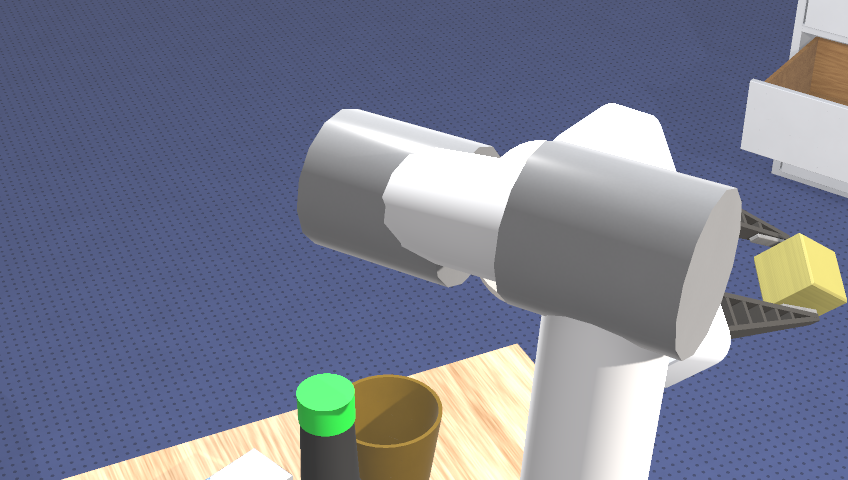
Question: Identify whichever of the surface at (372, 452) and the surface at (305, 455) lies farther from the camera. Answer in JSON.
Answer: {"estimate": "surface at (372, 452)"}

Question: Need depth of the block at (800, 275) from the camera. Use cm. Roughly is fine. Answer in JSON.
Answer: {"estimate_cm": 70}

Question: Find the distance between the surface at (255, 286) and the camera. Use cm. Roughly is fine. Answer in JSON.
Answer: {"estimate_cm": 257}

Question: Find the distance between the surface at (389, 360) and the camera. Use cm. Roughly is fine. Answer in JSON.
Answer: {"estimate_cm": 239}

Question: Report the depth value at the surface at (822, 332). Use cm. Roughly is fine. Answer in JSON.
Answer: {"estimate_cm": 245}

